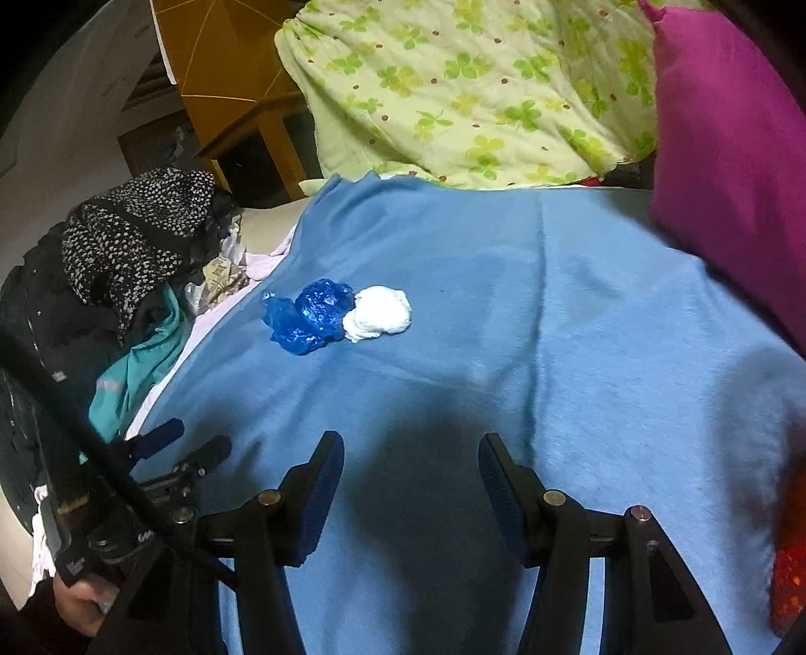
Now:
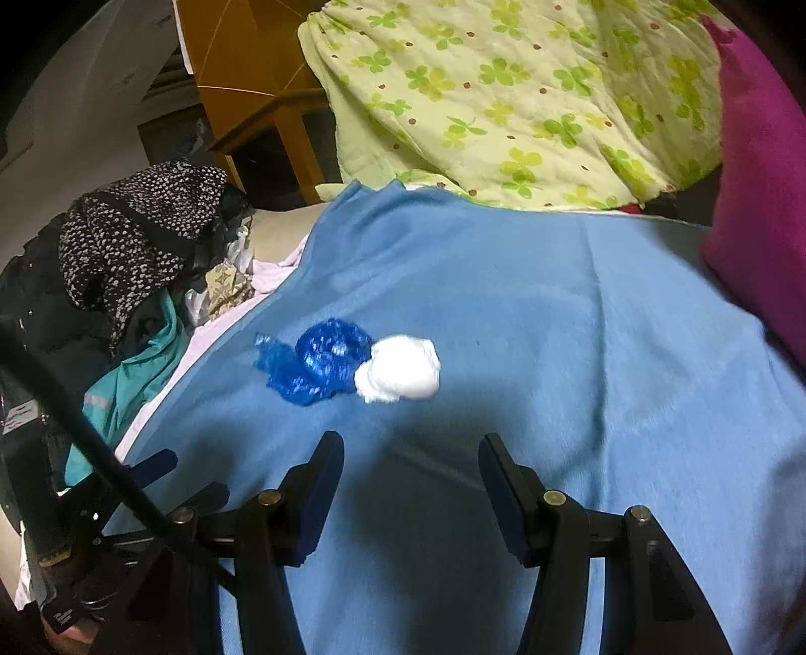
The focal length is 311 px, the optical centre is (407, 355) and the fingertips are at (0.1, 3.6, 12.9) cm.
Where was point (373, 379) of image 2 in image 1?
[357, 320]
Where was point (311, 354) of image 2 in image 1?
[307, 307]
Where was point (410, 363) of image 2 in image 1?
[385, 304]
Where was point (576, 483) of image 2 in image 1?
[518, 374]
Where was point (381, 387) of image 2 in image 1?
[364, 325]
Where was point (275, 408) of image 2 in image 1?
[277, 362]
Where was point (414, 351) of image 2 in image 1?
[390, 298]
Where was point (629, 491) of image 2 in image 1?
[564, 379]
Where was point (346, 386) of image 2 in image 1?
[336, 332]
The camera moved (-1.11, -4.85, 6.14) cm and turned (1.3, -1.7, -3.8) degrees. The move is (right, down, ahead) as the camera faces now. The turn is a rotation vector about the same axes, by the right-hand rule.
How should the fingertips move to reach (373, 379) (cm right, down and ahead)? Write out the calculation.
Same point in image 1: (357, 320)
Lens distortion: small
Corrected for the turn = (357, 320) rotated by (-1.3, 1.7, 3.8) degrees = (369, 324)
Disparity in y = 324 - 379 = -55 px
Pixels from centre = 324 - 355 = -31 px
Depth = (focal length * move down - pixels from centre * move ahead) / disparity = (311 * (-4.85) - (-31) * 6.14) / (-55) = (-1508.35 - (-190.34)) / (-55) = -1318.01 / (-55) = 24.0 cm
Right of the camera = (x - centre x) * depth / focal length = (373 - 407) * 24.0 / 311 = -2.6 cm
Down from the camera = (y - centre y) * depth / focal length = (379 - 355) * 24.0 / 311 = 1.9 cm
Offset = (right, down, depth) - fingertips = (-2.6, 1.9, 24.0) - (0.1, 3.6, 12.9) = (-2.7, -1.7, 11.1) cm
Would the fingertips close on that exact spot? no
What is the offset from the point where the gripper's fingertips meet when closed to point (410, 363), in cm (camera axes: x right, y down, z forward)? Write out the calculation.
Same point in image 1: (385, 304)
Lens distortion: small
Corrected for the turn = (385, 304) rotated by (-1.3, 1.7, 3.8) degrees = (397, 310)
Disparity in y = 310 - 363 = -53 px
Pixels from centre = 310 - 355 = -45 px
Depth = (focal length * move down - pixels from centre * move ahead) / disparity = (311 * (-4.85) - (-45) * 6.14) / (-53) = (-1508.35 - (-276.3)) / (-53) = -1232.05 / (-53) = 23.2 cm
Right of the camera = (x - centre x) * depth / focal length = (410 - 407) * 23.2 / 311 = 0.2 cm
Down from the camera = (y - centre y) * depth / focal length = (363 - 355) * 23.2 / 311 = 0.6 cm
Offset = (right, down, depth) - fingertips = (0.2, 0.6, 23.2) - (0.1, 3.6, 12.9) = (0.1, -3.0, 10.3) cm
Would the fingertips close on that exact spot? no
